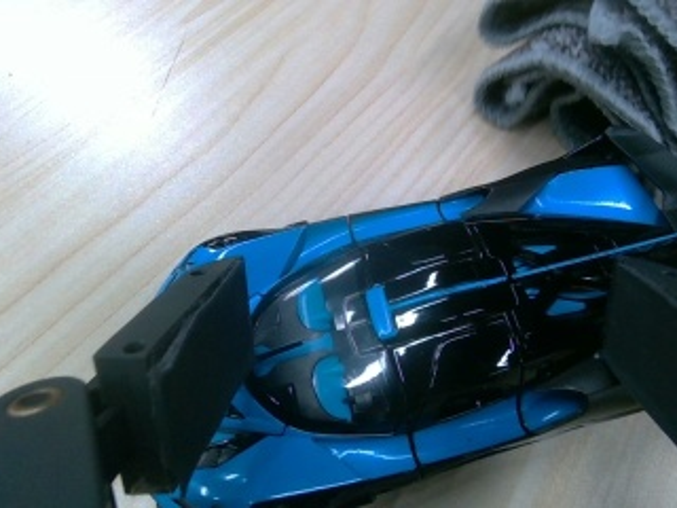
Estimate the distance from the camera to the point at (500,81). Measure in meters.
It's about 0.159 m away.
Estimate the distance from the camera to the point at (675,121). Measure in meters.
It's roughly 0.124 m from the lens.
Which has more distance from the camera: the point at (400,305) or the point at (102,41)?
The point at (102,41) is the more distant one.
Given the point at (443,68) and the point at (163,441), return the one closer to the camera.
It looks like the point at (163,441) is nearer.
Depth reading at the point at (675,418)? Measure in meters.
Approximately 0.067 m.
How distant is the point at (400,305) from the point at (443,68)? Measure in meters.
approx 0.120 m
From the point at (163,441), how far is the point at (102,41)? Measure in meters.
About 0.181 m, straight-line.
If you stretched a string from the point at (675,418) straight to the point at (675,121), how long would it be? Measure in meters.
Looks like 0.097 m.
